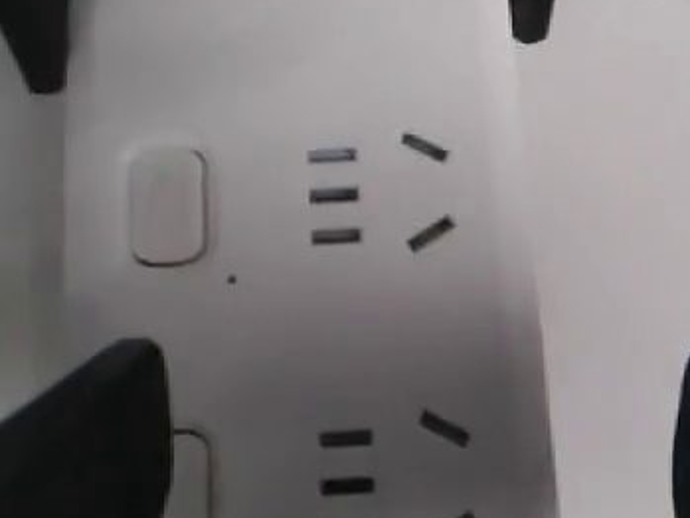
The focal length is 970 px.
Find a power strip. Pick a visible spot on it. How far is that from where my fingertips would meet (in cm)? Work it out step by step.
Where the fingertips would meet: pixel (421, 464), depth ≈ 12.0 cm
Power strip: pixel (295, 155), depth ≈ 14.9 cm
Forward = object depth - fingertip depth = 14.9 - 12.0 = 2.9 cm
Right of the fingertips ≈ -1.9 cm
Down from the fingertips ≈ -3.9 cm
Total distance = sqrt(forward^2 + right^2 + down^2) = sqrt(2.9^2 + (-1.9)^2 + (-3.9)^2) = 5.2 cm
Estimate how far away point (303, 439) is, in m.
0.140
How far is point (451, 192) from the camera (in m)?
0.148
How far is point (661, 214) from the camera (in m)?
0.175
